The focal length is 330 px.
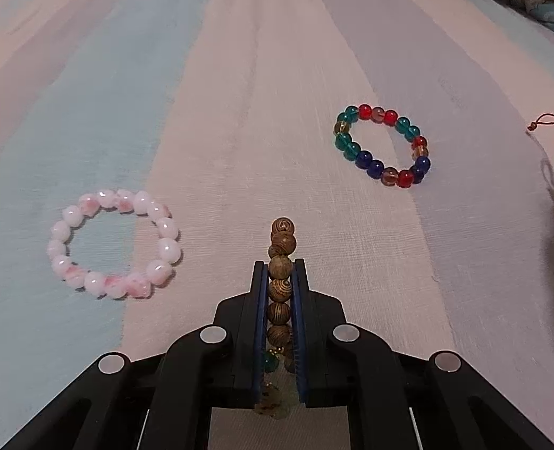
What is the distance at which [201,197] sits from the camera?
17.2cm

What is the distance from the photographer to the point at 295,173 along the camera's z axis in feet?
0.596

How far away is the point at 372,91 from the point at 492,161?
106 millimetres

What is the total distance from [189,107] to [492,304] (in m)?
0.228

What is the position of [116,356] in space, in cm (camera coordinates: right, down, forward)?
(-3.8, 3.2, 6.7)

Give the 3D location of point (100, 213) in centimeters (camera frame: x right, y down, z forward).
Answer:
(-9.9, -0.5, 16.4)

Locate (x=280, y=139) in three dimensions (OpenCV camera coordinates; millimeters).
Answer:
(2, -53, 197)

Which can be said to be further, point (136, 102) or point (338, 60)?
point (338, 60)

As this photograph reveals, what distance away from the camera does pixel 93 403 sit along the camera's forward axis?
0.052m

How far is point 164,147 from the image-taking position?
193 millimetres

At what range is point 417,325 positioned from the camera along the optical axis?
137 millimetres

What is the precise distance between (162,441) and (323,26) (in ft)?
1.175

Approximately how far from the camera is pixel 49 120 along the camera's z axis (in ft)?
0.701

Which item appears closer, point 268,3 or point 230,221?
point 230,221

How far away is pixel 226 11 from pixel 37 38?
0.972 ft

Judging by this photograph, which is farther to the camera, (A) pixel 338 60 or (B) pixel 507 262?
(A) pixel 338 60

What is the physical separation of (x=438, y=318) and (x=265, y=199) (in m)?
0.107

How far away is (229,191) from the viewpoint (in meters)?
0.174

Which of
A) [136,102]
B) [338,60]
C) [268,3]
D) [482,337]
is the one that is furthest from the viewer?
[268,3]

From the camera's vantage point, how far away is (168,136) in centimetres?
19.8

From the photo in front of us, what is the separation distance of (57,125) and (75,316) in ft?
0.539

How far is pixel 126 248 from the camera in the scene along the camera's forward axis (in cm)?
15.3

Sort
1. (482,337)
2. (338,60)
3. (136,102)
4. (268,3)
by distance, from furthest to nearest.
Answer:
(268,3)
(338,60)
(136,102)
(482,337)
